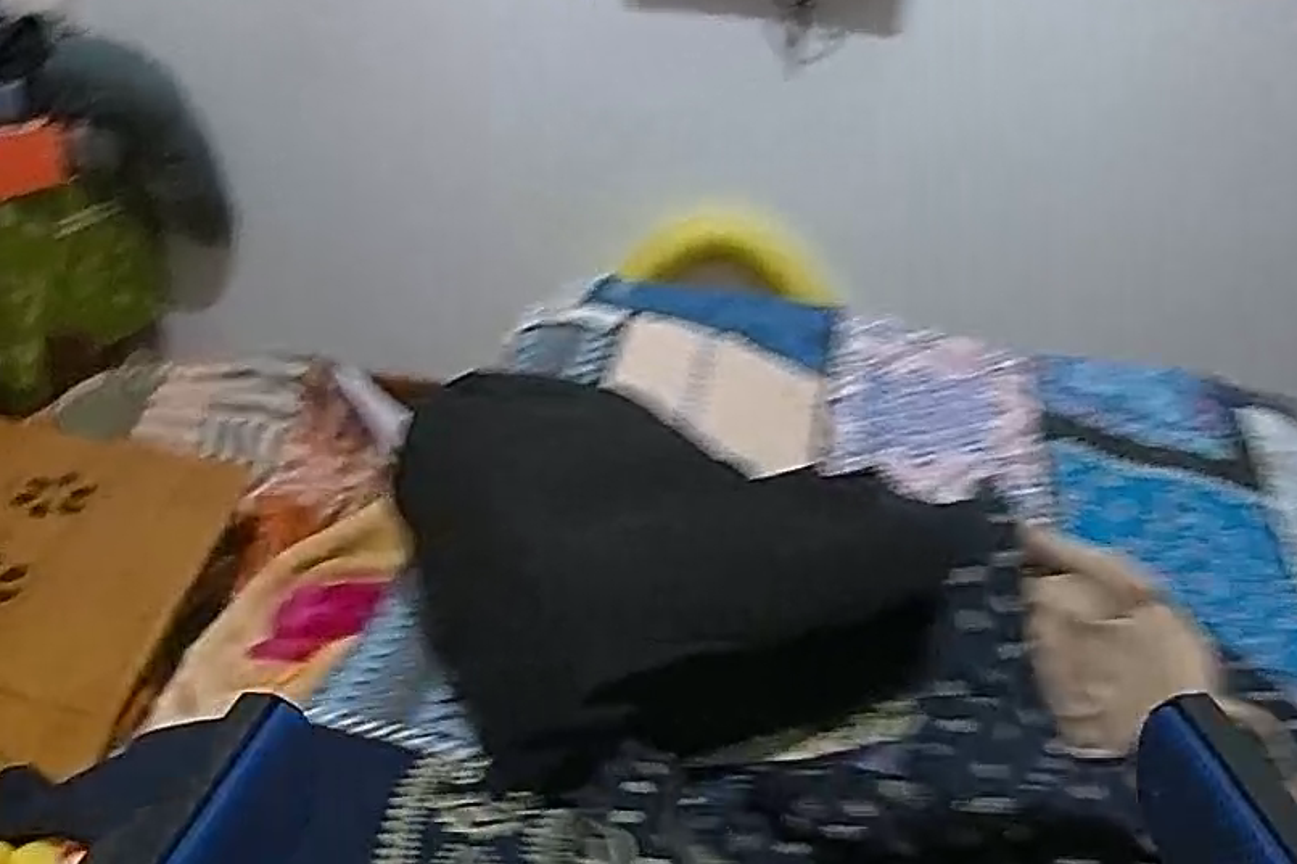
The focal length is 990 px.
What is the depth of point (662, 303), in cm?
79.8
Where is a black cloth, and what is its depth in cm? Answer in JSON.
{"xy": [612, 581], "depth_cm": 42.4}
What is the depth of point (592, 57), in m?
1.413
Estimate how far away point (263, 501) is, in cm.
86.0
